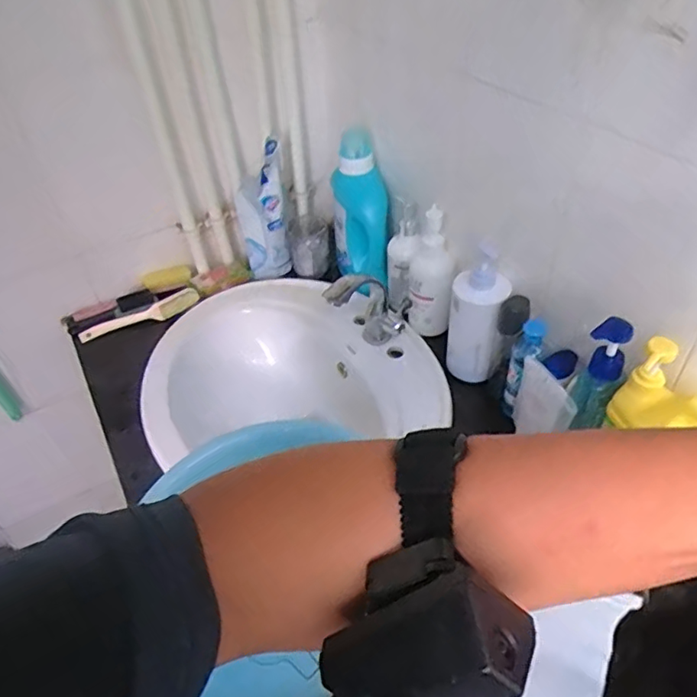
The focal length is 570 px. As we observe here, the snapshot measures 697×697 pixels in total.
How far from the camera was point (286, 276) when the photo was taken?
112.6 centimetres

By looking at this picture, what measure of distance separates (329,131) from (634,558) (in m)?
1.02

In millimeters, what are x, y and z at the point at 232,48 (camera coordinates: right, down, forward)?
(-183, -475, 898)

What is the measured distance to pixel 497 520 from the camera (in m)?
0.19

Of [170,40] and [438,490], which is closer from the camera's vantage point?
[438,490]

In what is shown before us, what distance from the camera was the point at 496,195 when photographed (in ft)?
2.69

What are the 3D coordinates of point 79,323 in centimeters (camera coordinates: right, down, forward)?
(-49.6, -4.6, 104.8)

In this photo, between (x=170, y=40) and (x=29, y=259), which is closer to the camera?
(x=170, y=40)

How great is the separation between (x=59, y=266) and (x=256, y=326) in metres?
0.44

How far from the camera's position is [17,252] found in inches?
41.59

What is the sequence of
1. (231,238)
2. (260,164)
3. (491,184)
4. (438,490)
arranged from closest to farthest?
1. (438,490)
2. (491,184)
3. (260,164)
4. (231,238)

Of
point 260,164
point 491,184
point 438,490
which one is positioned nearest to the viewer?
point 438,490

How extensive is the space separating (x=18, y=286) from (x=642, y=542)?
1.20 meters

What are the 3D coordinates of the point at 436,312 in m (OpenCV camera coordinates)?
(0.145, -0.060, 0.938)

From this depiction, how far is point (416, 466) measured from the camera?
21.4 cm

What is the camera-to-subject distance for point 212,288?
3.535ft

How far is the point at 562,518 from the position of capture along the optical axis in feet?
0.61

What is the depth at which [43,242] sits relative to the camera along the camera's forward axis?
3.493 ft

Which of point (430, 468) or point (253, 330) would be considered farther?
point (253, 330)

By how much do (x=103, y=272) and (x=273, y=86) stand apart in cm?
49.3

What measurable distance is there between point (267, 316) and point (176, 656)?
82.1 centimetres

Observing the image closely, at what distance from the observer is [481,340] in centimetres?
82.4

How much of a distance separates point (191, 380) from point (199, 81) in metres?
0.49
